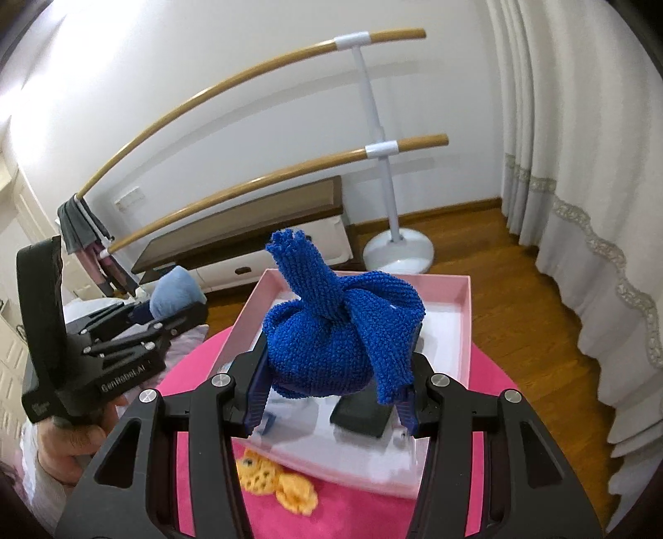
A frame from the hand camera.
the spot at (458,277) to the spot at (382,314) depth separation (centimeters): 18
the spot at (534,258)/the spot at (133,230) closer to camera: spot at (534,258)
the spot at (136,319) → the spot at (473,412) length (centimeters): 25
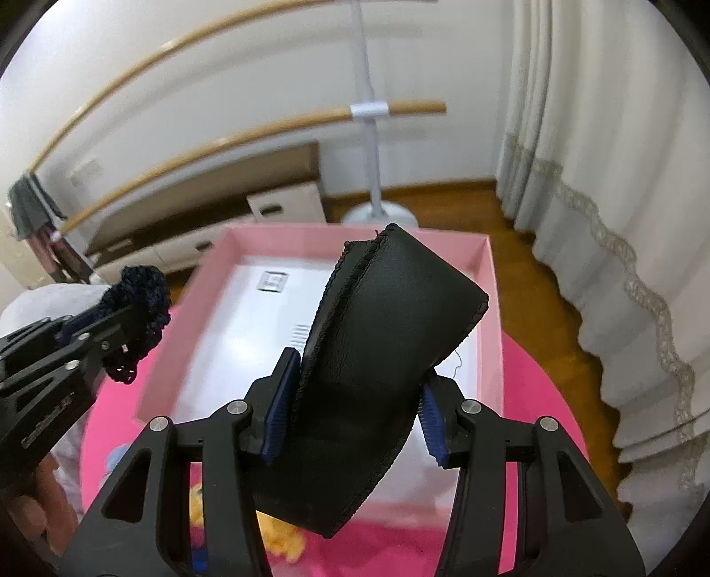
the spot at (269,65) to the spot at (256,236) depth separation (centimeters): 52
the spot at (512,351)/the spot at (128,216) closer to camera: spot at (512,351)
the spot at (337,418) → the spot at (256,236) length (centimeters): 25
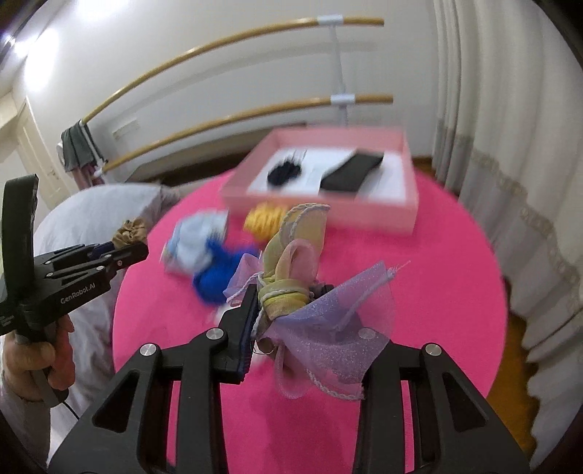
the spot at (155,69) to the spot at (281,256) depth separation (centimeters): 73
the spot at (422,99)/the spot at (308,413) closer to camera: spot at (308,413)
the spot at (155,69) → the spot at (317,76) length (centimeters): 97
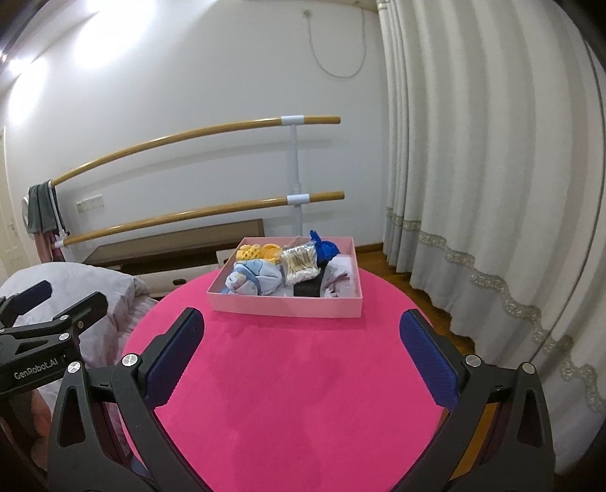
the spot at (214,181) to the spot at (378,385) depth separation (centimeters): 117
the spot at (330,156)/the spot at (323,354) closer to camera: spot at (323,354)
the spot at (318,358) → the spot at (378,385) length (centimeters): 10
